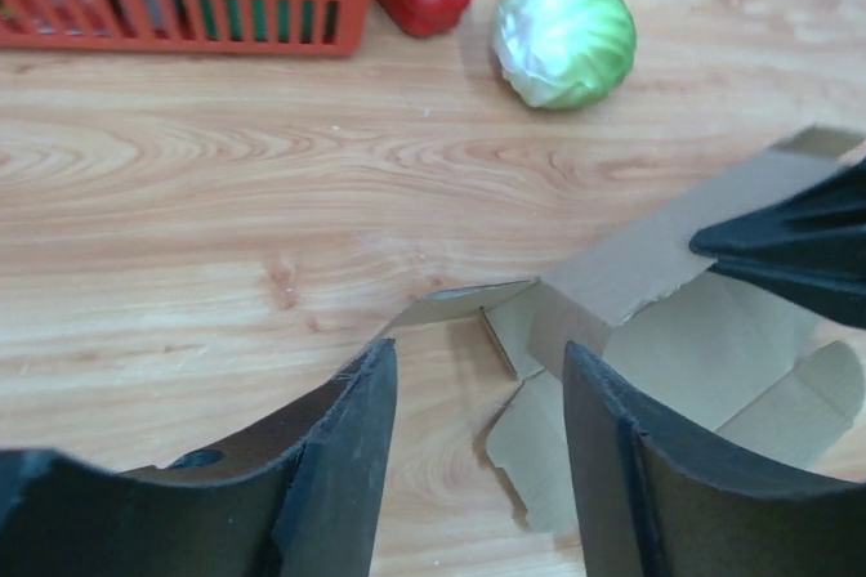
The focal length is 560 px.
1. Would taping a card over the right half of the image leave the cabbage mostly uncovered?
no
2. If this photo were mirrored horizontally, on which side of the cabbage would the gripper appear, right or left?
right
